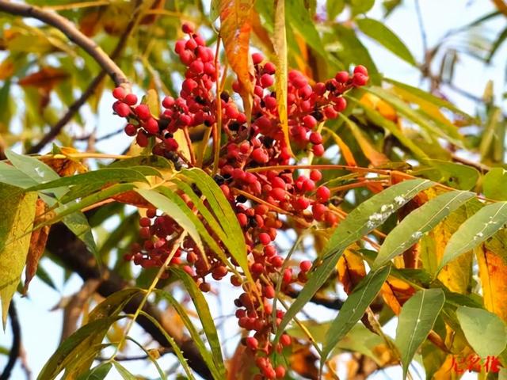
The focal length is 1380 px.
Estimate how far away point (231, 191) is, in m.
0.594
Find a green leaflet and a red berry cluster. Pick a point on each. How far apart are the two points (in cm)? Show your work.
Green leaflet: pixel (352, 234), depth ~ 53.6 cm
Red berry cluster: pixel (242, 176), depth ~ 58.8 cm
Difference in the image plane ~ 4.9 cm
Depth difference = 58.8 - 53.6 = 5.2 cm
Total distance = sqrt(difference in the image plane**2 + depth difference**2) = sqrt(4.9**2 + 5.2**2) = 7.1 cm
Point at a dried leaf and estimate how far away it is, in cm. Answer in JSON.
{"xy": [36, 245], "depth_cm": 58.4}
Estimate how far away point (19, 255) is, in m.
0.553
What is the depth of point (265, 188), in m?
0.598
